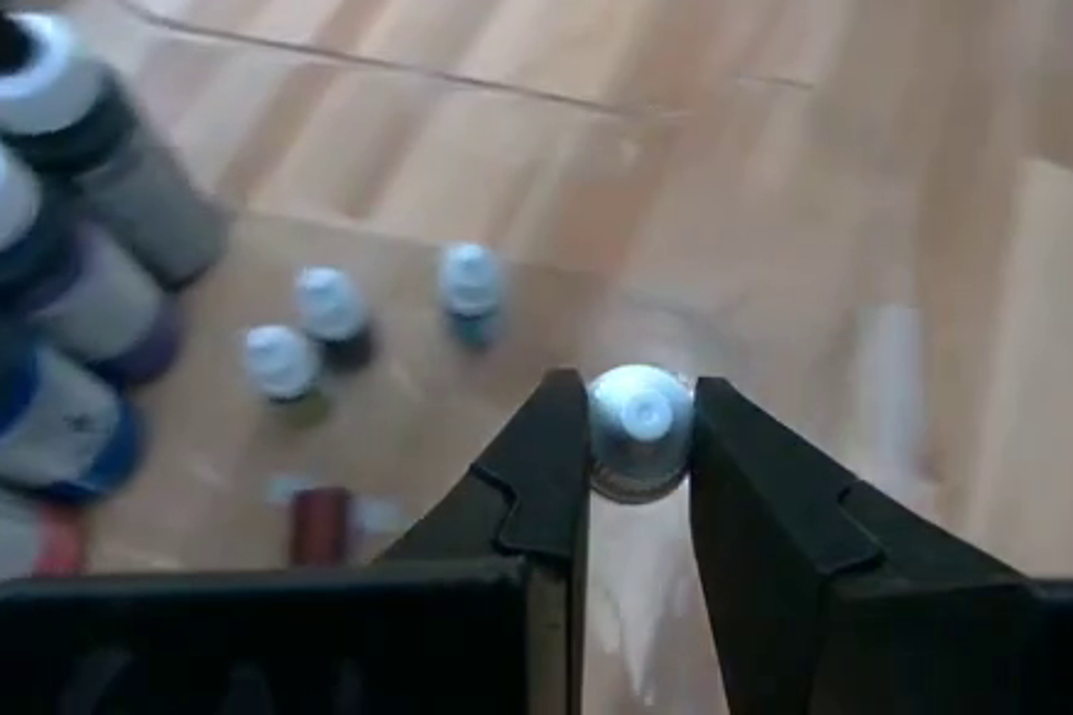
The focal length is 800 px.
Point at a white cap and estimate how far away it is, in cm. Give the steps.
Position in the image: (643, 397)
Endpoints: (640, 366), (640, 500)
Apparent size = 500 − 366 = 134 px
True size ≈ 1.7 cm
Depth = focal length × true size / apparent size = 800 × 1.7 / 134 = 10.1 cm
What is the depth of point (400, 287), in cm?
27.5
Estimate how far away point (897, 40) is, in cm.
33.6
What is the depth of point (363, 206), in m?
0.289
